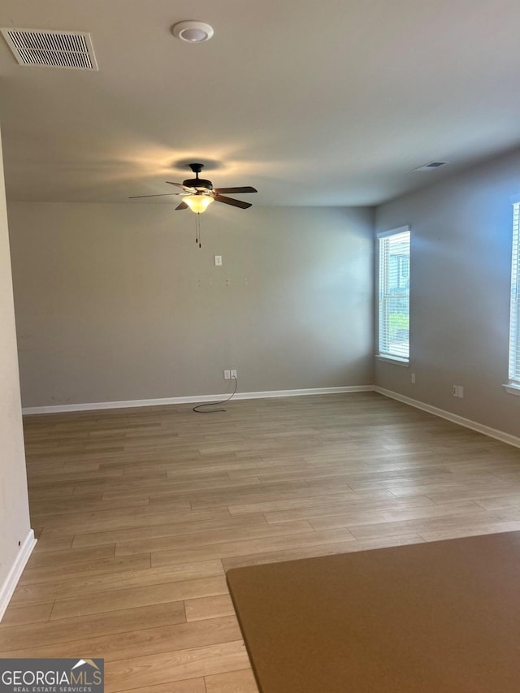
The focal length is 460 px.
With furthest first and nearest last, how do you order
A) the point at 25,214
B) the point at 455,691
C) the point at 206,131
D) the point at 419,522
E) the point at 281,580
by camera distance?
the point at 25,214, the point at 206,131, the point at 419,522, the point at 281,580, the point at 455,691

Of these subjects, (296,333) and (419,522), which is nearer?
(419,522)

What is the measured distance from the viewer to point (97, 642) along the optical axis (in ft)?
6.00

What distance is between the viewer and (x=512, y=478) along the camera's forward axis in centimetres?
336

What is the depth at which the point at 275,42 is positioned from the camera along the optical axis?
7.04 ft

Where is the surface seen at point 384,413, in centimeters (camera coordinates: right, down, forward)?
(146, 78, 533)

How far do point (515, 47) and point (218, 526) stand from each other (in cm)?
301

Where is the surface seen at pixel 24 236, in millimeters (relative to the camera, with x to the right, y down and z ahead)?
(-2821, -1325, 5457)

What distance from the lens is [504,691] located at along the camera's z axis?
59.7 inches

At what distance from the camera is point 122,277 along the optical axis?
5.74 metres

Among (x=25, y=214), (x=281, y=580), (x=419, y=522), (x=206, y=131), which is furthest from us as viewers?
(x=25, y=214)

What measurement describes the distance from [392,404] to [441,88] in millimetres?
3839

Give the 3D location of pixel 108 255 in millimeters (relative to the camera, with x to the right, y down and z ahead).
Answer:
(-1893, -1137, 5684)

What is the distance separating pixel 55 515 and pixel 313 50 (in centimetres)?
307

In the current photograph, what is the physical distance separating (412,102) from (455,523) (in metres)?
2.60

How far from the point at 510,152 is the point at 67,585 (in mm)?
4538

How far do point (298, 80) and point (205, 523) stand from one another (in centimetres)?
263

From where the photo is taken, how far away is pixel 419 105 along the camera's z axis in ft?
9.52

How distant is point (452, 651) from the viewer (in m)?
1.69

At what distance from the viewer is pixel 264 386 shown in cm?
627

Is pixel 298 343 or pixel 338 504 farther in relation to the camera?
pixel 298 343

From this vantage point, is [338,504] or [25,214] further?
[25,214]

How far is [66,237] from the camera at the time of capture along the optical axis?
5.56 m
